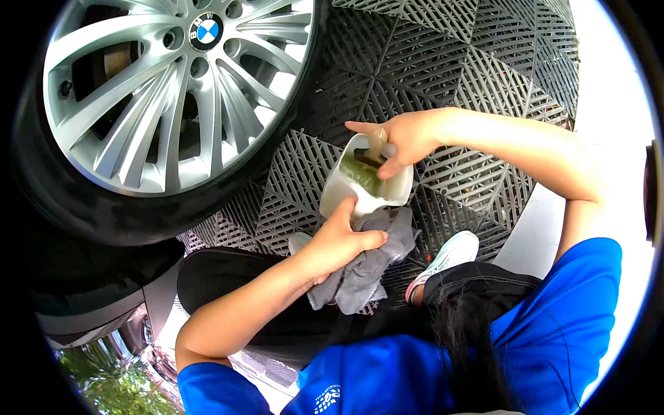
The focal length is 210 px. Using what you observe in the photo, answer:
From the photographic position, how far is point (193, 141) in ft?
1.178

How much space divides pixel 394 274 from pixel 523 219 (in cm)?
39.0

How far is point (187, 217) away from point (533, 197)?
2.507ft

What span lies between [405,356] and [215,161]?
1.321 ft

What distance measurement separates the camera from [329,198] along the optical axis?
14.76 inches

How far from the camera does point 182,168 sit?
0.277 meters

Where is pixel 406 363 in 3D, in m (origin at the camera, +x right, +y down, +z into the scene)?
(0.075, 0.184, 0.167)

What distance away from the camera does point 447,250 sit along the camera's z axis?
1.519 ft

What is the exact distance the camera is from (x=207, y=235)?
772 mm

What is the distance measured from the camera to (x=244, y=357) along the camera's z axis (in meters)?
1.011

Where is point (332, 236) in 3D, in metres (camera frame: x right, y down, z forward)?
(-0.006, 0.047, 0.237)

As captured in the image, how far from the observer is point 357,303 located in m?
0.261

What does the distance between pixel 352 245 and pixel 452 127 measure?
0.565 feet

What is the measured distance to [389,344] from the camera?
21.2 cm

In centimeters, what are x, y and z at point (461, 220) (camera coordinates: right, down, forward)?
(31.6, 6.7, 47.5)

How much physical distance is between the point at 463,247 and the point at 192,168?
1.961ft

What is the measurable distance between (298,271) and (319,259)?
27 mm

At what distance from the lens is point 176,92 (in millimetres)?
203
